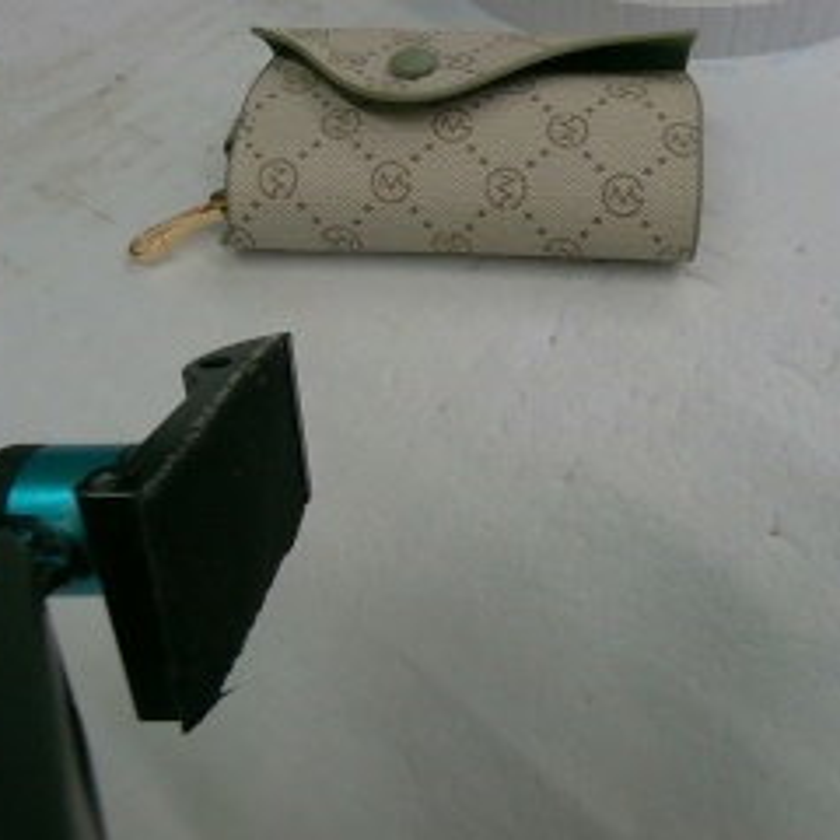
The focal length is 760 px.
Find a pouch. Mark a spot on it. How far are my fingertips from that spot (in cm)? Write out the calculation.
Where the fingertips would meet: pixel (580, 463), depth ≈ 11.2 cm
Pouch: pixel (425, 141), depth ≈ 15.8 cm
Forward = object depth - fingertip depth = 15.8 - 11.2 = 4.6 cm
Right of the fingertips ≈ -2.9 cm
Down from the fingertips ≈ -6.4 cm
Straight-line distance = √(forward² + right² + down²) = √(4.6² + (-2.9)² + (-6.4)²) = 8.4 cm
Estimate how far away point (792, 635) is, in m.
0.122
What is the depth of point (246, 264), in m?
0.174
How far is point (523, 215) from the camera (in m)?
0.158
